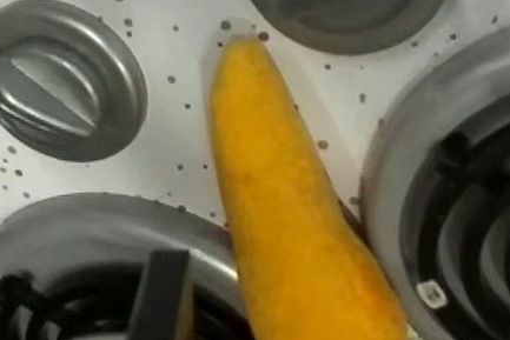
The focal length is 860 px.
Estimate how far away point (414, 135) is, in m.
0.23
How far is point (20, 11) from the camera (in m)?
0.24
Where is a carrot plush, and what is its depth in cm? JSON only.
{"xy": [302, 248], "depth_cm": 23.5}
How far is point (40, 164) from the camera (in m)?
0.28
